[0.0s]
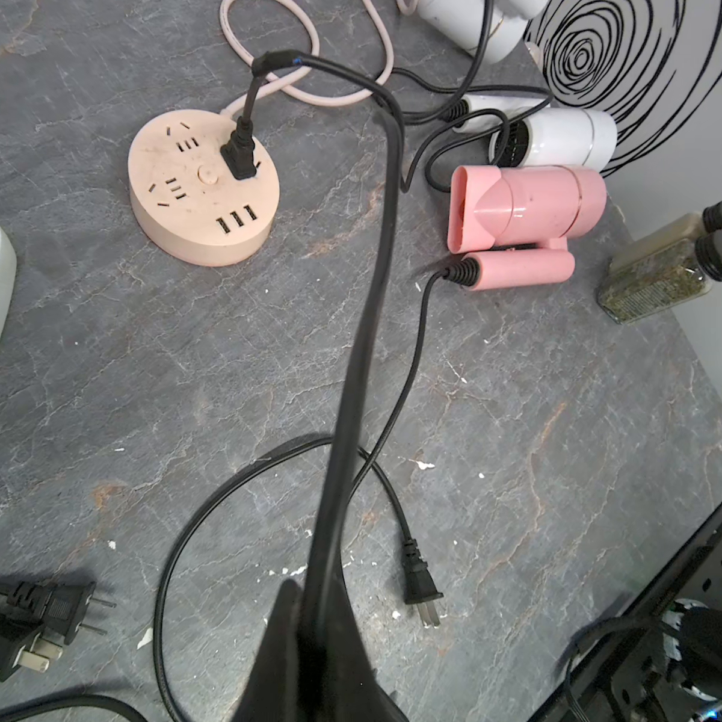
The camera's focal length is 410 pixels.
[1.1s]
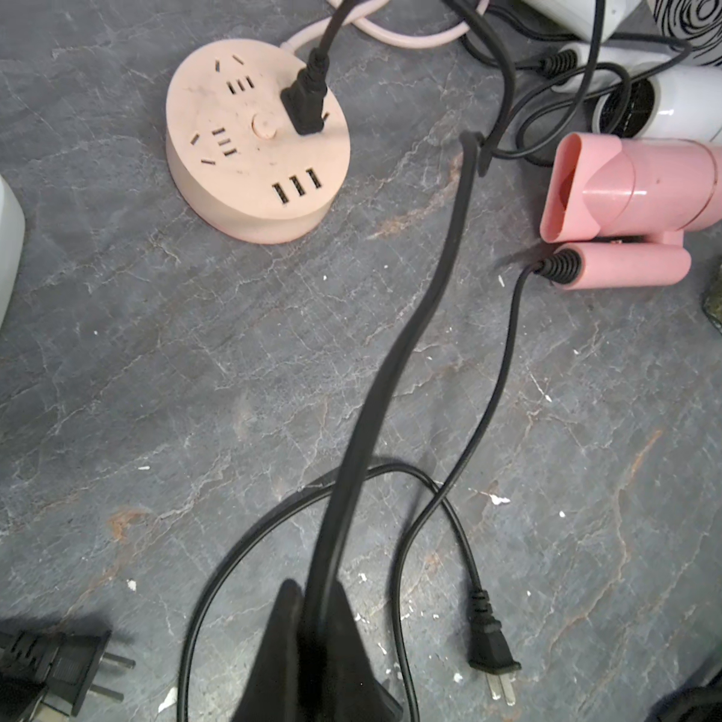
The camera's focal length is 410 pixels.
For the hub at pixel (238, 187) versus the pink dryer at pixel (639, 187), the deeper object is the pink dryer.
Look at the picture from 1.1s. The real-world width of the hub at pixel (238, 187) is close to 10.8 centimetres.
